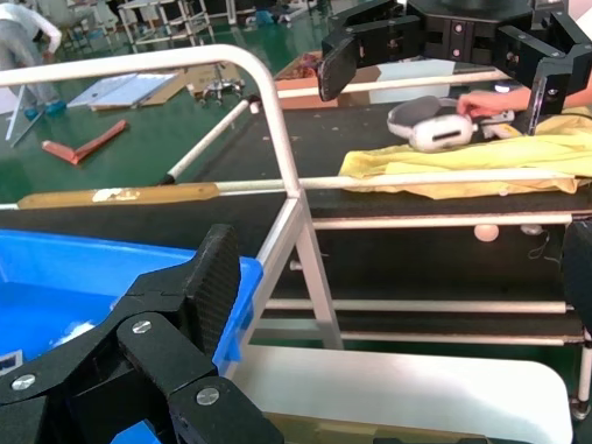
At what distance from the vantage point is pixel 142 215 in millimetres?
841

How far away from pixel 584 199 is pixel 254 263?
79.5 cm

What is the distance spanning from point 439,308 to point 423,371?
0.649 meters

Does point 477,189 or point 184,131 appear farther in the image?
point 184,131

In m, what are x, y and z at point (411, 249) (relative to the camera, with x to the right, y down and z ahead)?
(0.377, 0.090, 1.609)

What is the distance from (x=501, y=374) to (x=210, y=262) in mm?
707

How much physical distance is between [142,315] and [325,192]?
1147 millimetres

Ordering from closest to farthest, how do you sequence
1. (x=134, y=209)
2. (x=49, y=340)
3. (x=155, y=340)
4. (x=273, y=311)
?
(x=155, y=340)
(x=49, y=340)
(x=134, y=209)
(x=273, y=311)

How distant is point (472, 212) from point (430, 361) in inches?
17.05

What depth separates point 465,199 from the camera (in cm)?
110.7

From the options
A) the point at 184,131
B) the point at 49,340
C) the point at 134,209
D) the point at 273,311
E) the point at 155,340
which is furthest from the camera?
the point at 184,131

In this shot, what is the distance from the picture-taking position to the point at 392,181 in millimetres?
1122

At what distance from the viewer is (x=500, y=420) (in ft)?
2.189

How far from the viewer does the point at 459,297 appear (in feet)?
4.574

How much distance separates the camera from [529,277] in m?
1.391

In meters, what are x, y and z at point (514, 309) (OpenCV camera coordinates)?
(0.580, 0.233, 1.282)

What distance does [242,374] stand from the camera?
2.689 feet

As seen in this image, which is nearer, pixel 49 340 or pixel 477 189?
pixel 49 340

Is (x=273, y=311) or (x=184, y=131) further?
(x=184, y=131)

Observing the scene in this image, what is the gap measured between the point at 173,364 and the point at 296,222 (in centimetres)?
70.5

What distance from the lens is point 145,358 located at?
0.337 ft

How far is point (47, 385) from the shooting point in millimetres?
99

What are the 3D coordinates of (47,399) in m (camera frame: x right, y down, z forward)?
(-0.043, 0.031, 0.096)
